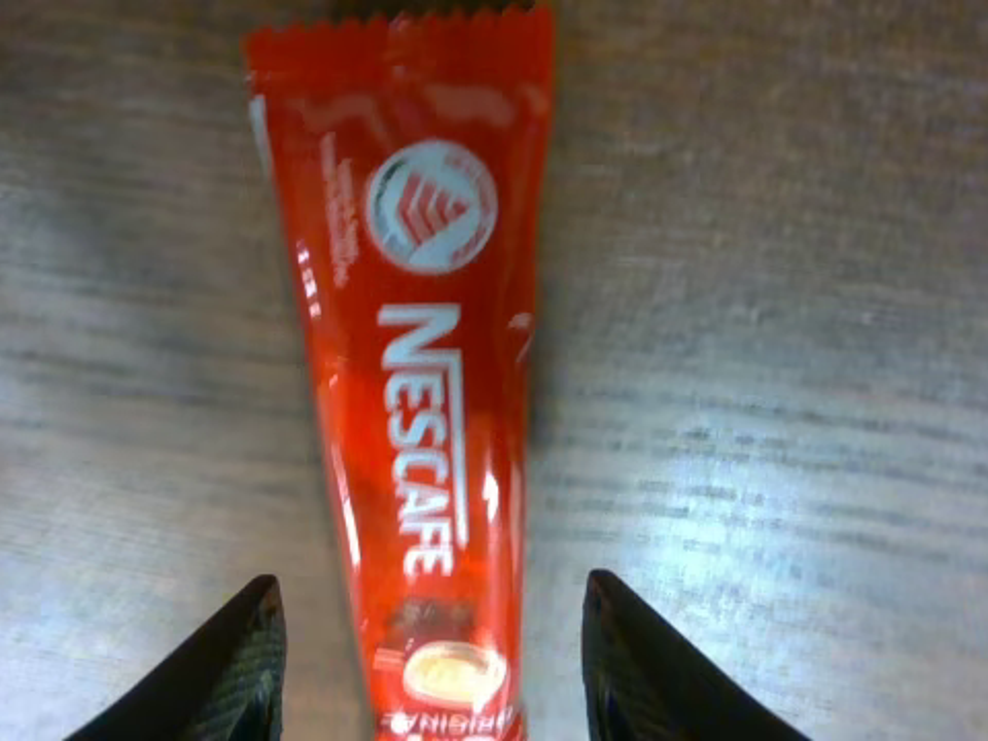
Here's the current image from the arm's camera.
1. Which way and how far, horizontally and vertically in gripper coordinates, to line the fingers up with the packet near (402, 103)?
3mm to the left and 66mm up
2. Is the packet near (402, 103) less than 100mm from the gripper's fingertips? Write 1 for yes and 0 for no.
1
